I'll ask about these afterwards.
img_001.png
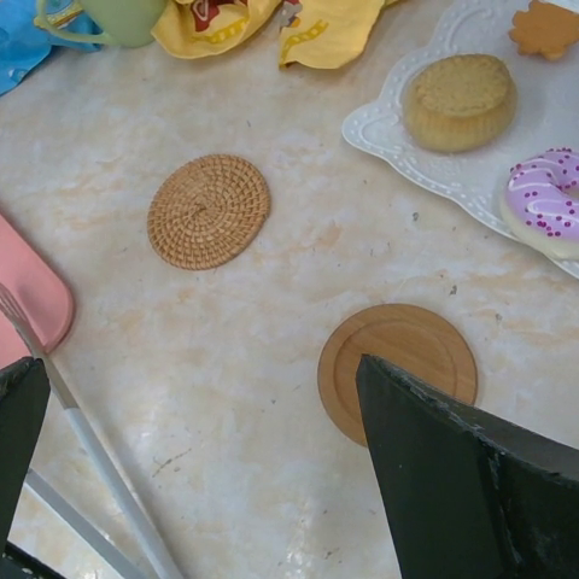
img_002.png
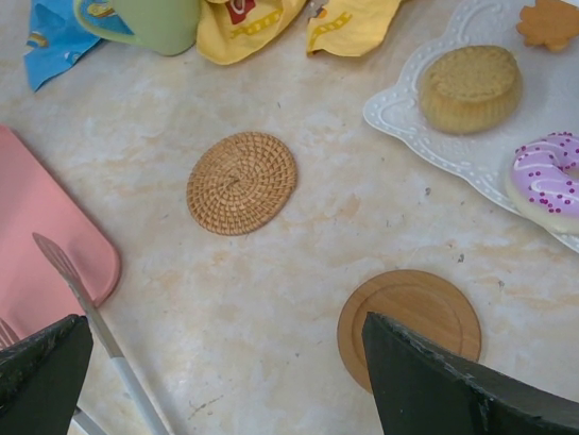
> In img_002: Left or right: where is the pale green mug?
left
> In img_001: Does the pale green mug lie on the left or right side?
left
